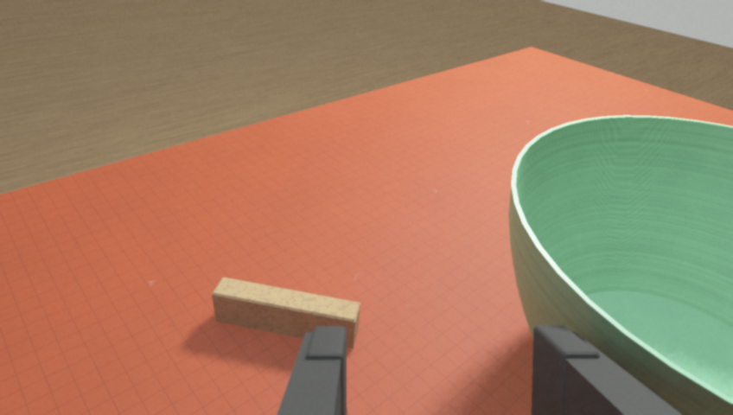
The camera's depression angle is 35 degrees.
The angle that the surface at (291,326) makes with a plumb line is 0 degrees.
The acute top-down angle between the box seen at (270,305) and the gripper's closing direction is 11 degrees.
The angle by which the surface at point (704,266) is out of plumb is 29 degrees.
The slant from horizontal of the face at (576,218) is 65 degrees.
